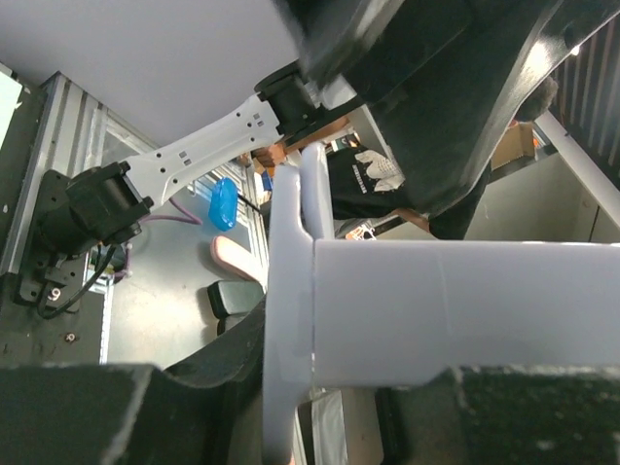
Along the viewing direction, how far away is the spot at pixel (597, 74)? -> 327.7 cm
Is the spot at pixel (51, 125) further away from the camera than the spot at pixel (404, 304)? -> Yes
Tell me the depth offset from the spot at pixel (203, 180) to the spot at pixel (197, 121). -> -12.8 cm
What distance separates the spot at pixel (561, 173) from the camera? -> 384.3 cm
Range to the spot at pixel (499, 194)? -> 400.6 cm
